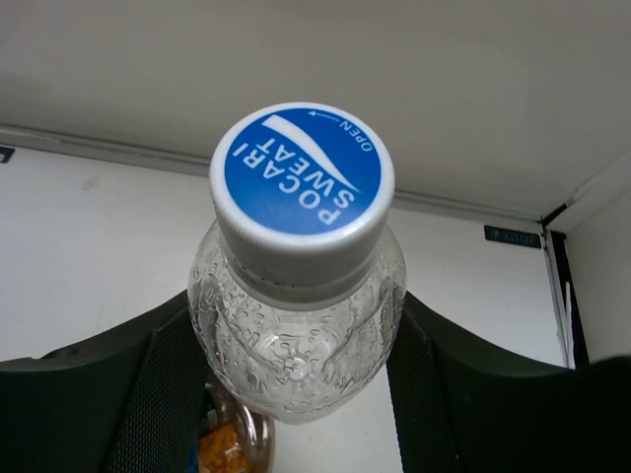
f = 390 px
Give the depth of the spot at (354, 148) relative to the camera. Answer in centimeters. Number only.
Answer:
8.1
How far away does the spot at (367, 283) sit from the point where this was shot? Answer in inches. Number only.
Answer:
3.8
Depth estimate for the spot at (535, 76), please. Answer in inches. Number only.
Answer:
19.6
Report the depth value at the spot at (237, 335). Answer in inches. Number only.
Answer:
3.8
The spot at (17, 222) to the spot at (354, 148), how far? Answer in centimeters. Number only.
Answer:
73.9
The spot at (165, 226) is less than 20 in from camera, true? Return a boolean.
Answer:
False
